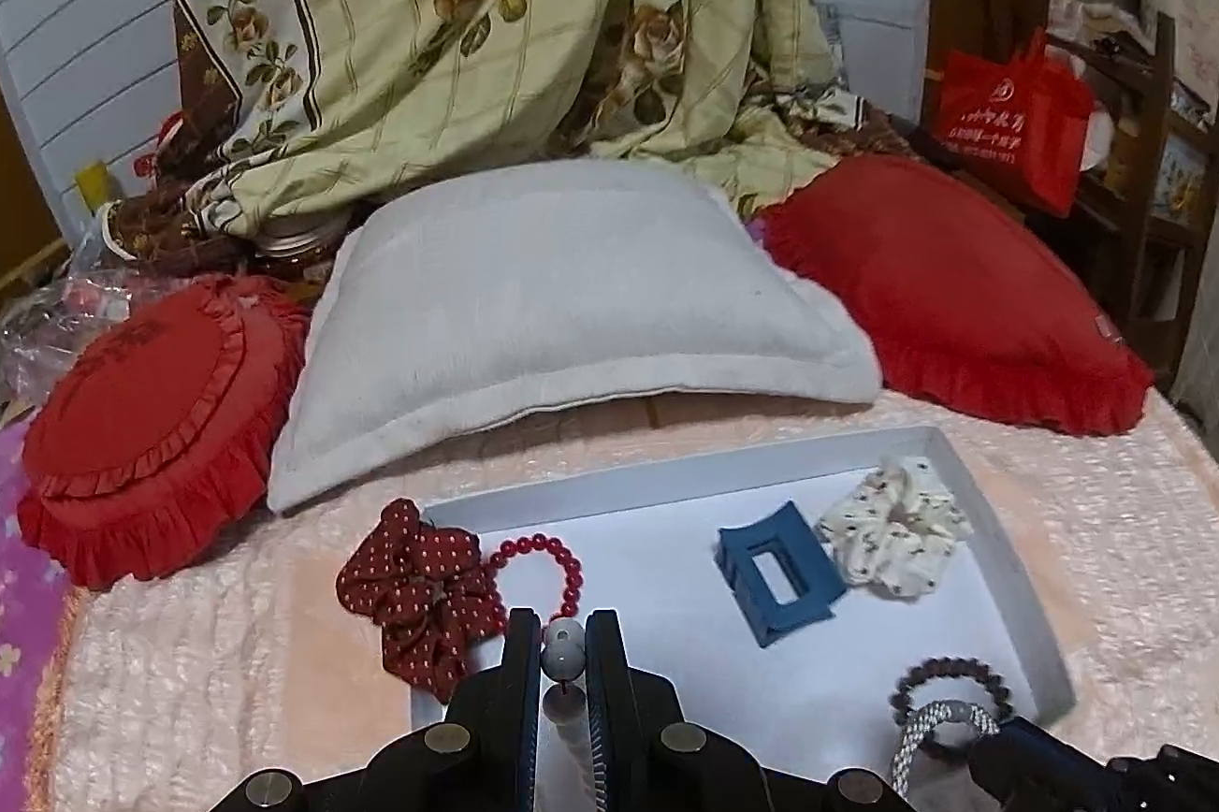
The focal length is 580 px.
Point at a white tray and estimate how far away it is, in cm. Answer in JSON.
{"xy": [1015, 577], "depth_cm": 25.6}
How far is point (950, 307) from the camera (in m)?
0.37
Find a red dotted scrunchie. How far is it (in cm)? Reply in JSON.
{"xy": [421, 601], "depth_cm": 26.1}
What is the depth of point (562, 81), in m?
0.60
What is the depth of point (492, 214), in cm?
38.3
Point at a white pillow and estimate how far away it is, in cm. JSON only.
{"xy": [566, 311], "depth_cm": 34.0}
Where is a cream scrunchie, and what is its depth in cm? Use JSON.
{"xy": [893, 531], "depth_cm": 27.7}
